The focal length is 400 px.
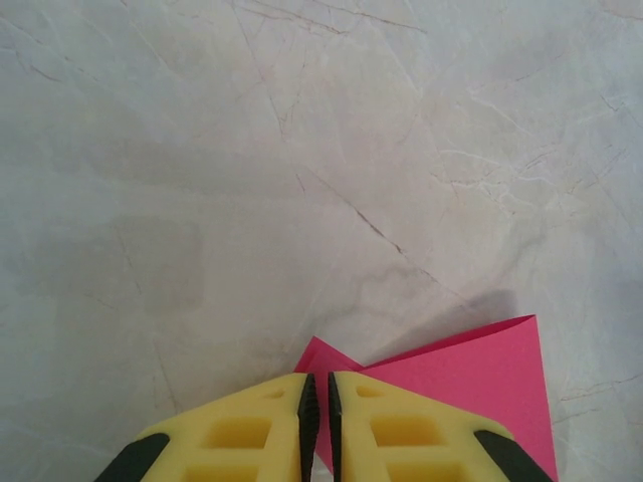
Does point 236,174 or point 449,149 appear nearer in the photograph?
point 236,174

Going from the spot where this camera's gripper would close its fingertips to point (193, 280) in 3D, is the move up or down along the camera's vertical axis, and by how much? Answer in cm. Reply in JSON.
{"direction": "up", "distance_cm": 2.7}

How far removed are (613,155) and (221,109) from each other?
15.0 centimetres

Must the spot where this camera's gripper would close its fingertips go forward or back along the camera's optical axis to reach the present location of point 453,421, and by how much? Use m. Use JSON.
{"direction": "back", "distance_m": 0.027}

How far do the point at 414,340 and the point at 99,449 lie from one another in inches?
3.04

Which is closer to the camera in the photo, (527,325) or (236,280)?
(236,280)

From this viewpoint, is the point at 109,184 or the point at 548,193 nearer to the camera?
the point at 109,184

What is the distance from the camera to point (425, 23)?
115 millimetres

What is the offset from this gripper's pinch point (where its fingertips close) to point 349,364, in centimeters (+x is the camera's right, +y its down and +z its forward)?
(0.8, -0.5, 0.6)

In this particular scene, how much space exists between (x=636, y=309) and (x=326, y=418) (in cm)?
13.6

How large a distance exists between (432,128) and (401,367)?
68 millimetres

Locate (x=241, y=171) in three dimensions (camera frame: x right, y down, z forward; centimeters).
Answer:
(-1.7, -1.6, 9.1)

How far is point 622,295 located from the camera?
149 millimetres

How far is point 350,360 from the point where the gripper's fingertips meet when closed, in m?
0.011

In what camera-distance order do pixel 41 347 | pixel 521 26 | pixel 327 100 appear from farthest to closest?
1. pixel 521 26
2. pixel 327 100
3. pixel 41 347

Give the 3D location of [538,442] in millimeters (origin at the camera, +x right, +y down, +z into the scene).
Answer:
(69, 62, 122)

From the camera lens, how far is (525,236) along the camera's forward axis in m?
0.128

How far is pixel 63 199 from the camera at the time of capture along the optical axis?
0.249 ft

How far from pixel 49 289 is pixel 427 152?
9.8cm

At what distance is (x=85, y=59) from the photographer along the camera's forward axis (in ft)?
0.258

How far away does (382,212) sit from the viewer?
10.6 centimetres

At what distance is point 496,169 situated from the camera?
0.408 ft

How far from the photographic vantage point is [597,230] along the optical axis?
0.144 m

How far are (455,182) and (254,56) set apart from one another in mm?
66

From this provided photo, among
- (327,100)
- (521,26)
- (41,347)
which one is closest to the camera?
(41,347)

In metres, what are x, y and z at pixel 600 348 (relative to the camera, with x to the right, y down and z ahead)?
(0.103, 0.039, 0.141)

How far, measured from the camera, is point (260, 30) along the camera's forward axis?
9.4 centimetres
